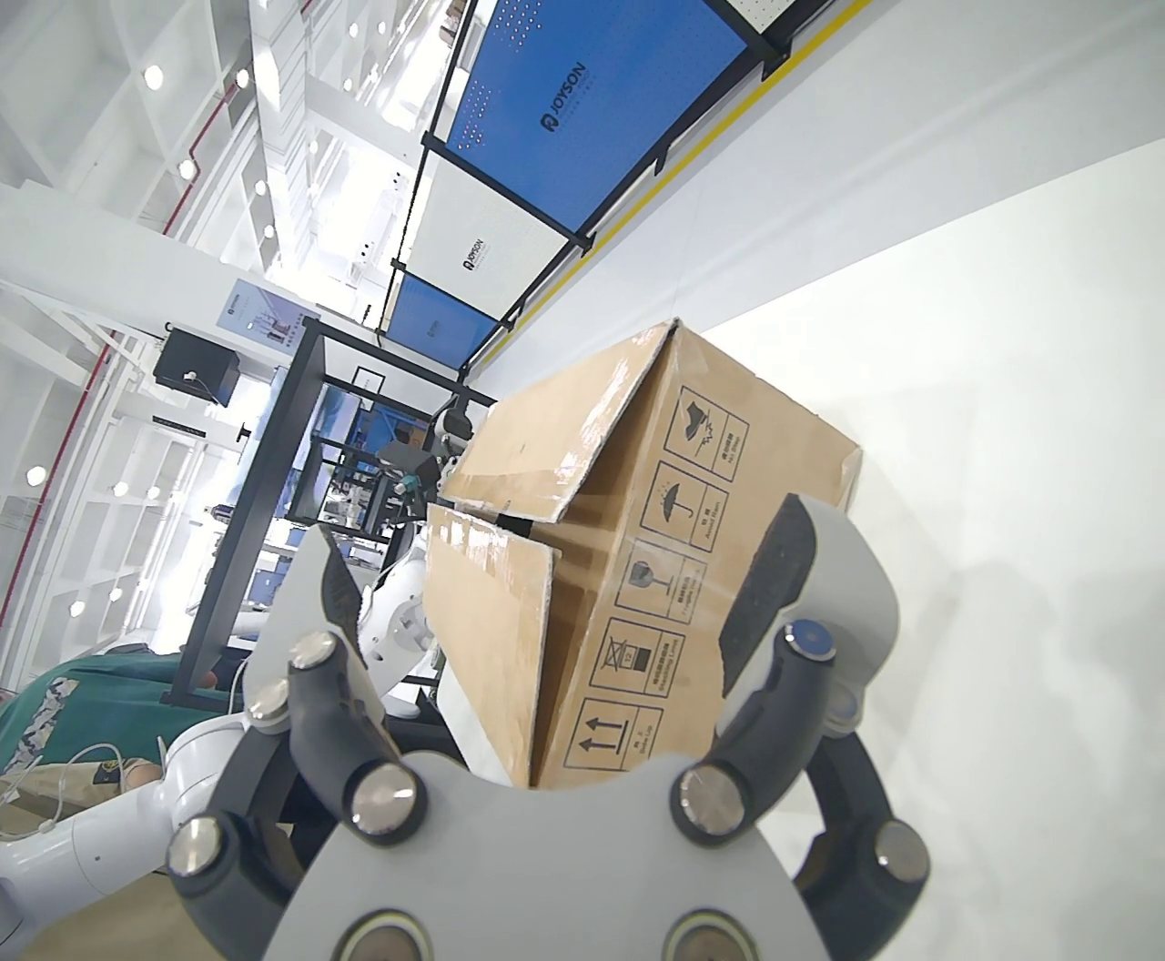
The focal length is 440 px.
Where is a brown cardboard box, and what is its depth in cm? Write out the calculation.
Location: (653, 461)
Edges: (498, 755), (724, 354)
Span in pixels = √((724 - 498)² + (755 - 354)²) = 460 px
Actual span ≈ 23.5 cm
Depth = focal length × actual span / span in pixels = 440 × 23.5 / 460 = 22.5 cm
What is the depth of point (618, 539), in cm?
20.5
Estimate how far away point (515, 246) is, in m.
3.182
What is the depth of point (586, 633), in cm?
20.3
